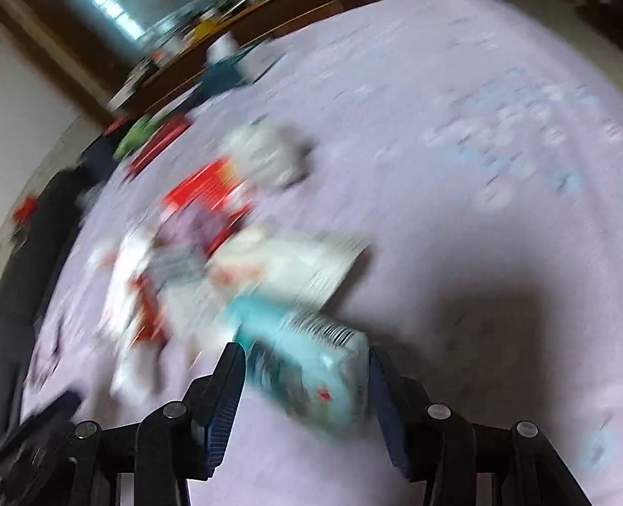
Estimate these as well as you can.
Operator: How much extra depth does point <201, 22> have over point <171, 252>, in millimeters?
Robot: 674 mm.
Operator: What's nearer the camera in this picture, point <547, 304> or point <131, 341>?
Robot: Point <547, 304>.
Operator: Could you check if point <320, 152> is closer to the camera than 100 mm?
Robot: Nope.
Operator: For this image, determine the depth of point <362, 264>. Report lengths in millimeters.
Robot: 171 mm.
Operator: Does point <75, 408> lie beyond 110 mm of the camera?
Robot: Yep.
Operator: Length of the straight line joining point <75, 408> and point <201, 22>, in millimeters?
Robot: 1243 mm.
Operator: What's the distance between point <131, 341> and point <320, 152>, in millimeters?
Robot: 212 mm.
